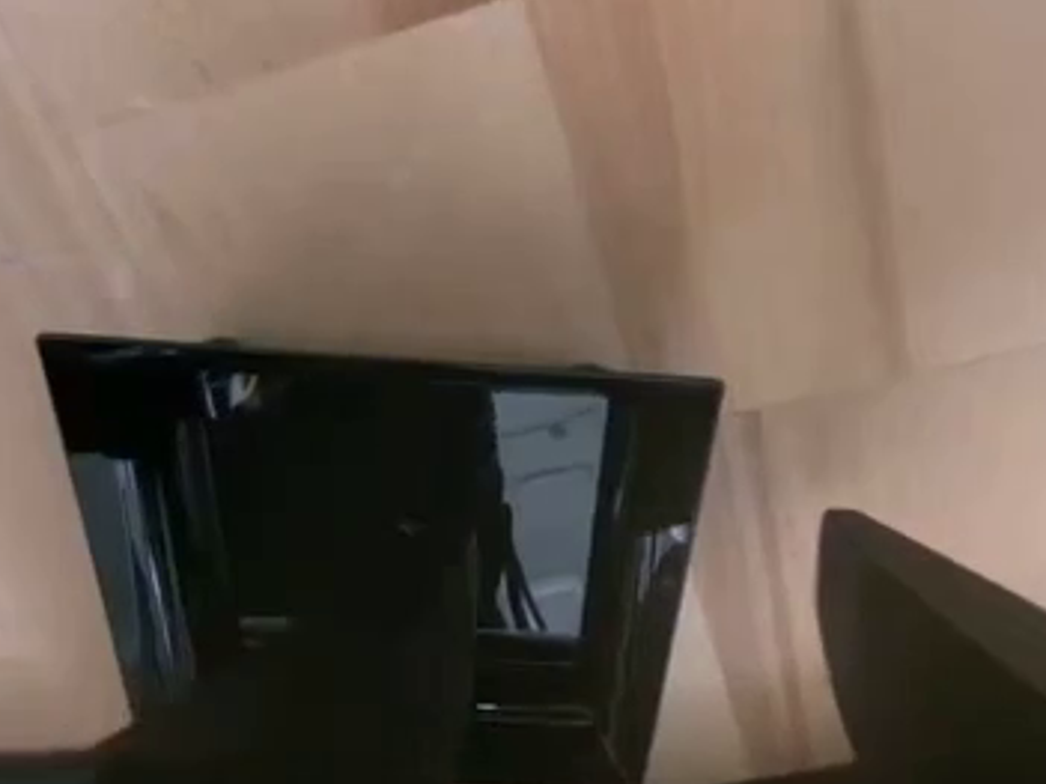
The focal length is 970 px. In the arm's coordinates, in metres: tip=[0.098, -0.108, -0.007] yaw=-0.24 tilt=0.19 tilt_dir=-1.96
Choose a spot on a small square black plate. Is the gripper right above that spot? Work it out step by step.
Small square black plate: pixel (517, 517)
Spot straight below the gripper: (658, 552)
Offset right in the image ≈ -0.015 m
Offset up in the image ≈ 0.012 m
Image right, in the arm's axes = (cos(yaw), sin(yaw)) = (cos(-0.24), sin(-0.24)) = (0.971, -0.238)
Image up, in the arm's axes = (-sin(yaw), cos(yaw)) = (0.238, 0.971)
Move = offset right * image right + offset up * image up = -0.015 * (0.971, -0.238) + 0.012 * (0.238, 0.971) = (-0.012, 0.015) m
Target = tip + move = (0.098, -0.108) + (-0.012, 0.015) = (0.086, -0.093) m
Length of the move = sqrt((-0.012)^2 + 0.015^2) = 0.019 m
Lined up (within 0.02 m)? 0.019 < 0.02, so yes
